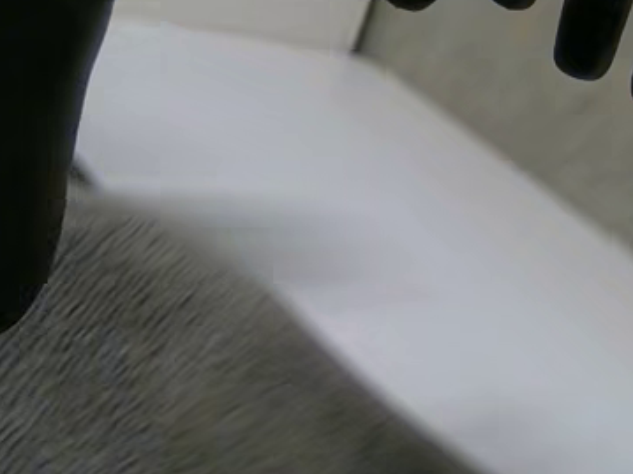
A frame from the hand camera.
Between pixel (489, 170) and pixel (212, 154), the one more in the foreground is pixel (212, 154).
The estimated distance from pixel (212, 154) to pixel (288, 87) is 8.8 in.
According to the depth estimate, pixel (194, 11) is 31.4 in from the camera.
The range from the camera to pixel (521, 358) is 16.4 in.
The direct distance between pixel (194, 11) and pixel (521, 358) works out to 22.2 in.
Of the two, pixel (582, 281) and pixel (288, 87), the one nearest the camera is pixel (582, 281).
